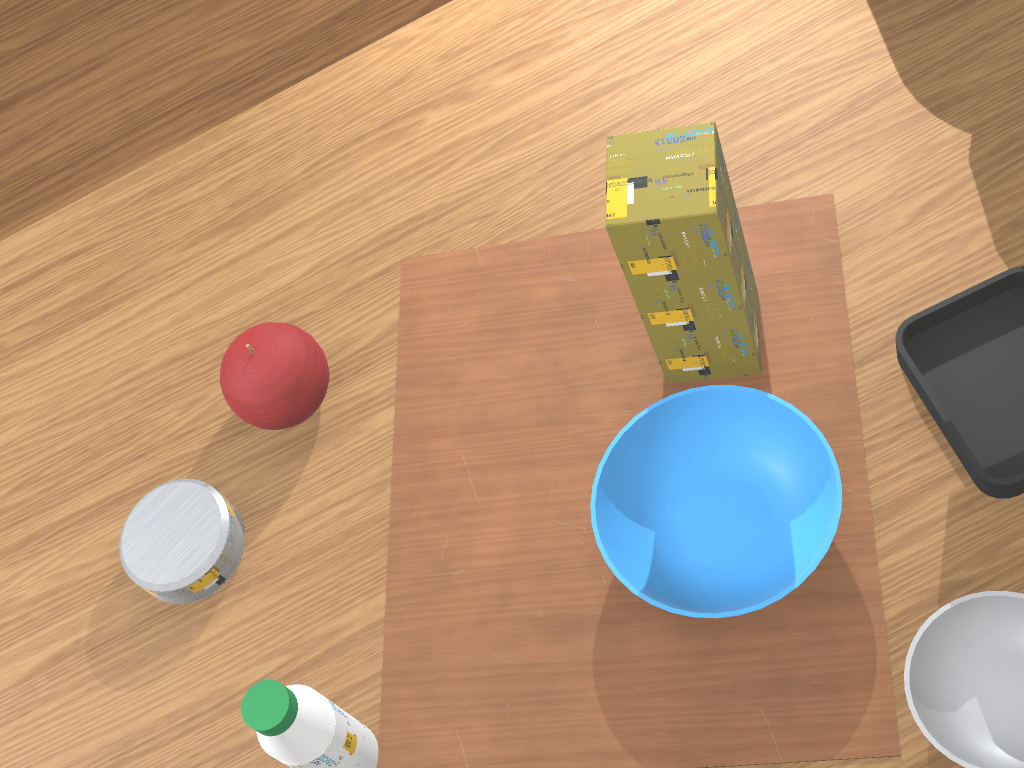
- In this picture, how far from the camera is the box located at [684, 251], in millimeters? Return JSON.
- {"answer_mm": 856}
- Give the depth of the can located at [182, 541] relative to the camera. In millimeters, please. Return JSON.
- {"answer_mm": 1014}
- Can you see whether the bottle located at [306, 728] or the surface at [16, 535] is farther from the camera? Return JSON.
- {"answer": "surface at [16, 535]"}
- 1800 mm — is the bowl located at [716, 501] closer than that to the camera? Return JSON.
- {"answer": true}
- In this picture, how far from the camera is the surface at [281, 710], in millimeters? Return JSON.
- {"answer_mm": 834}
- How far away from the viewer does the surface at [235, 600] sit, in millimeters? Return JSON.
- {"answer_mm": 1021}
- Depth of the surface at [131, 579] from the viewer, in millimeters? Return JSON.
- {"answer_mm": 1016}
